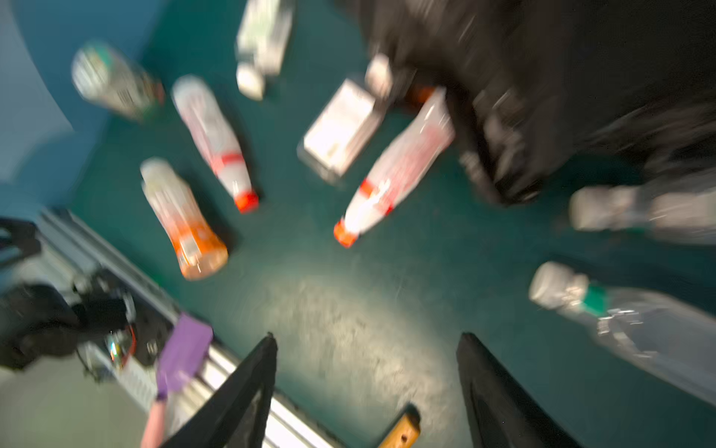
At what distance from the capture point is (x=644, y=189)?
0.24 meters

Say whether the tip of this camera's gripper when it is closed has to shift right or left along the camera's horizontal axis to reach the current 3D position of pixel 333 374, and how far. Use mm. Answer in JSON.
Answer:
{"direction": "left", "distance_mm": 31}

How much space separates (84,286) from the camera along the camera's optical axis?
1.470ft

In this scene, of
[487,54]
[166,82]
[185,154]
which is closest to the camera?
[487,54]

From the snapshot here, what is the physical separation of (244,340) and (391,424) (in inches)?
8.76

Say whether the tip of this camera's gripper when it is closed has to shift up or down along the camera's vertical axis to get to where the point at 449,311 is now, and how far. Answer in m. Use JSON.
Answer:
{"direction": "down", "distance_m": 0.065}

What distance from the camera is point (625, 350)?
0.708ft

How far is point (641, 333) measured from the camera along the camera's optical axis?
0.21 m

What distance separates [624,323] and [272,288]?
386 millimetres

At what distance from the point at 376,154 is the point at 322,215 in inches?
4.44

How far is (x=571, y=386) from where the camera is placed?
0.26 meters

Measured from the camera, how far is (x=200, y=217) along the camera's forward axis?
37.7 centimetres

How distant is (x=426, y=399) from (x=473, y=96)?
1.007ft

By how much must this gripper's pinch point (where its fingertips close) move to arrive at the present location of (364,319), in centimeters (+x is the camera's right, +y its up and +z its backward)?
(0.8, -8.4, -23.1)

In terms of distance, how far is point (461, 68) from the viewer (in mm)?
204

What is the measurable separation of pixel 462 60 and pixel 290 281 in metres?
0.32

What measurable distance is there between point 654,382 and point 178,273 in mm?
612

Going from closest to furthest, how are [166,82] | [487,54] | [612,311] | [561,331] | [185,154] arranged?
[487,54] → [612,311] → [561,331] → [185,154] → [166,82]

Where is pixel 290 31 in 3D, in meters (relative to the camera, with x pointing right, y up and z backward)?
(-0.119, 0.287, -0.439)

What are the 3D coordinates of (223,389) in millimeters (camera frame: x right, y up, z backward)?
(-38, -48, -71)

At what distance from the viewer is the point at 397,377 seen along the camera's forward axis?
0.30 metres

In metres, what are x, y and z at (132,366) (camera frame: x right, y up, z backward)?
(-0.356, -0.232, -0.395)

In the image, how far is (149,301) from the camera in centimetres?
41.4

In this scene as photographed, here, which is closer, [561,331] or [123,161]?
[561,331]

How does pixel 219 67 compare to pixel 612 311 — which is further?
pixel 219 67

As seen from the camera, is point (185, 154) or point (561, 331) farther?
point (185, 154)

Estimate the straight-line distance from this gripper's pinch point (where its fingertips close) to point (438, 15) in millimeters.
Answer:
214
